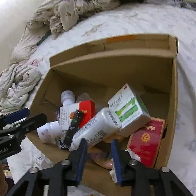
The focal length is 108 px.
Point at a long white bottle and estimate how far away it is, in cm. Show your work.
Pixel: (96, 128)
Edges: (86, 123), (100, 141)
Apparent span = √((100 - 86)² + (141 - 123)²) = 23 px
Physical span ≈ 3.6 cm
Distance from the camera = focal length · physical span / apparent span = 108 · 3.6 / 23 = 16.9 cm
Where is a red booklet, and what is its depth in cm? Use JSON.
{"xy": [147, 142], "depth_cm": 15.9}
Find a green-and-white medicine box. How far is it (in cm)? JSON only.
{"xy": [130, 109], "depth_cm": 16.0}
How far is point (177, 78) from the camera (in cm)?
9.5
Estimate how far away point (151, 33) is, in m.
0.265
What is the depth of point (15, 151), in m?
0.085
